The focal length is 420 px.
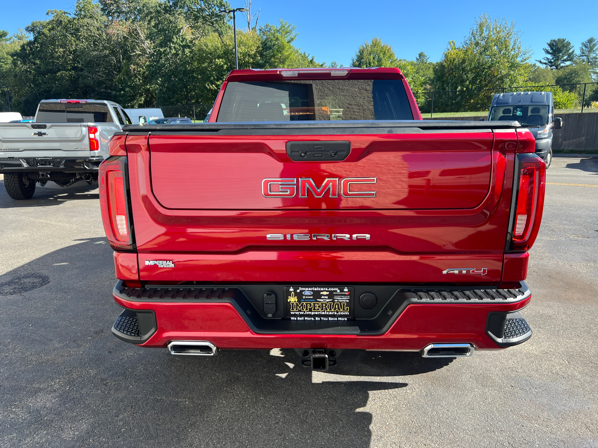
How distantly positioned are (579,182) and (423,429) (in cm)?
1256

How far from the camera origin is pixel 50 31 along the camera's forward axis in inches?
2346

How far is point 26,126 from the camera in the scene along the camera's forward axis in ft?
28.9

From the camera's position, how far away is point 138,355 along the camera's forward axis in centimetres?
332

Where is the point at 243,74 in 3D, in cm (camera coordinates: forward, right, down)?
(373, -49, -132)

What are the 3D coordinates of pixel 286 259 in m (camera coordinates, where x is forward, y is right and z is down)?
(2.28, -0.07, 0.19)

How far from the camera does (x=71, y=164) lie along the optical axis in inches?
358

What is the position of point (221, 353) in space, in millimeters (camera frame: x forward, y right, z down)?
(3352, -621, 1035)

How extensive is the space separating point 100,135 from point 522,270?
367 inches

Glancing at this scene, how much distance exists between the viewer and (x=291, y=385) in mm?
2922

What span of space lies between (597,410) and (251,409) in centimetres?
216

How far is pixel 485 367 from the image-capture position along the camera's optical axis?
3154 mm

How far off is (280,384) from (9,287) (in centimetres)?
371

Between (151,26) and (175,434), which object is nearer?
(175,434)

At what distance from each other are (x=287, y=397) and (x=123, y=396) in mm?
1102

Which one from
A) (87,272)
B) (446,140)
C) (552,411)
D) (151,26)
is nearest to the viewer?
(446,140)

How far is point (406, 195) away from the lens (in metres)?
2.17

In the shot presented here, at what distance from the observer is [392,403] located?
272 centimetres

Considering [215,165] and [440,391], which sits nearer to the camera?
[215,165]

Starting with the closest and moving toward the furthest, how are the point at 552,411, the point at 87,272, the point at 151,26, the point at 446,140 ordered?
the point at 446,140, the point at 552,411, the point at 87,272, the point at 151,26

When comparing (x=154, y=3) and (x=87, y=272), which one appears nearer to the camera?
(x=87, y=272)

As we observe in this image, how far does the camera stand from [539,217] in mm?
2178

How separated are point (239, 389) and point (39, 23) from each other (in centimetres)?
7998
